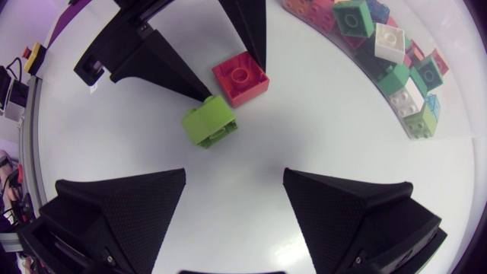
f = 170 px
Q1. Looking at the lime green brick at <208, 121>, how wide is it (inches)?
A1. 1.2

